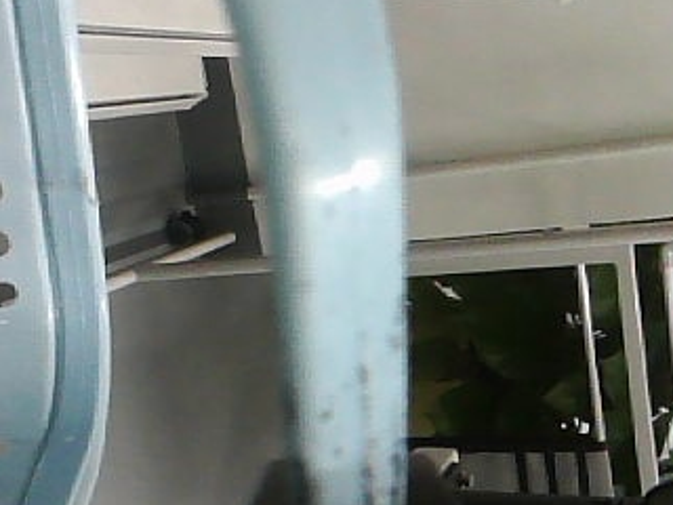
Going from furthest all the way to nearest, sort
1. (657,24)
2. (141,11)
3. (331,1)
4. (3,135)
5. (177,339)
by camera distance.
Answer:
1. (177,339)
2. (657,24)
3. (141,11)
4. (3,135)
5. (331,1)

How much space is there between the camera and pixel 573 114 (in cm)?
143.6

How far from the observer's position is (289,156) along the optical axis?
0.079 metres

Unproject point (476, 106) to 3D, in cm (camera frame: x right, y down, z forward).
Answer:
(20.0, -20.9, 147.9)

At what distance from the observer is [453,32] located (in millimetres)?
1458

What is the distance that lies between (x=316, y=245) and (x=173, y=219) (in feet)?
5.151

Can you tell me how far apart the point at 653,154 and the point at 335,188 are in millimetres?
1397

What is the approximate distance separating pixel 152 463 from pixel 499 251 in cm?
66.4

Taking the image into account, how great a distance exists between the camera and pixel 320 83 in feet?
0.257

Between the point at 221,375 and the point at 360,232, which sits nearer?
the point at 360,232

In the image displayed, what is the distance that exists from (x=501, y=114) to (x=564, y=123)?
0.089m

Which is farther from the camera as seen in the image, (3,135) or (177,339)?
(177,339)

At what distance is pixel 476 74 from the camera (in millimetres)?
1466

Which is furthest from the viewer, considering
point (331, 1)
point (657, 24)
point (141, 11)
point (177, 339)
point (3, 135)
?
point (177, 339)

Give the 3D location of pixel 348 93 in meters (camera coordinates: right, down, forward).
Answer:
(0.001, -0.012, 0.080)

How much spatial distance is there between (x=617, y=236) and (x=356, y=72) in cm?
112.9

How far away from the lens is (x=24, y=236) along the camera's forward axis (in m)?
0.295

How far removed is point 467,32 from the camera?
145.2 cm

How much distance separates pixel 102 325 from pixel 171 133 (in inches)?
53.51

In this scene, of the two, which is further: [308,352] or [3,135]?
[3,135]

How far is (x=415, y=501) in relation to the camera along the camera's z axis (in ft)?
0.334

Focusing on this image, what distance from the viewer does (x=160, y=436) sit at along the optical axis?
1578 mm

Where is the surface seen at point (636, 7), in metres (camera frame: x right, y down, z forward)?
(0.396, -0.324, 1.374)
